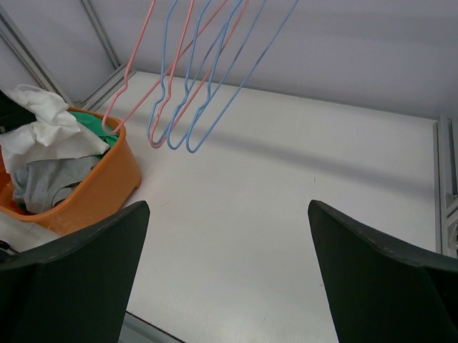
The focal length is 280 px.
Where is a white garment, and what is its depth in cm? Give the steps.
Location: (54, 137)
Edges: (42, 90), (57, 158)
Size in pixels = √((57 − 42)² + (158 − 90)²) = 70 px
Actual size ≈ 12.8 cm
Distance from the camera = focal length × actual size / size in pixels = 280 × 12.8 / 70 = 51.2 cm
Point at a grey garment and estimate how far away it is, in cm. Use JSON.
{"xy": [45, 182], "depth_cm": 55.8}
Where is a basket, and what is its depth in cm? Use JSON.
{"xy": [113, 179], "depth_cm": 59.5}
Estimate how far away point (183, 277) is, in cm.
55.7
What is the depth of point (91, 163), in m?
0.596
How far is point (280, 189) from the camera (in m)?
0.656
